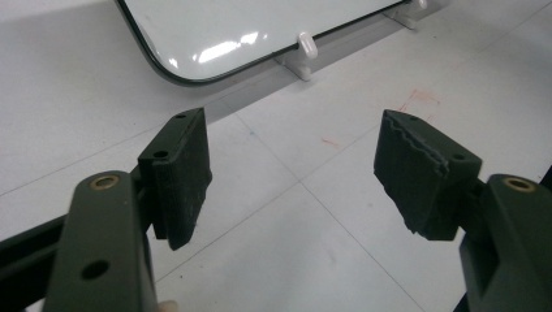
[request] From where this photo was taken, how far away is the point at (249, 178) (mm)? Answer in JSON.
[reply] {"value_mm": 184}
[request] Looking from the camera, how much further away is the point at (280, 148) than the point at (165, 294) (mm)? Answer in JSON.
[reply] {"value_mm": 63}
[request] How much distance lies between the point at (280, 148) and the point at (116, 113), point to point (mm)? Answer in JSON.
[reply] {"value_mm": 121}
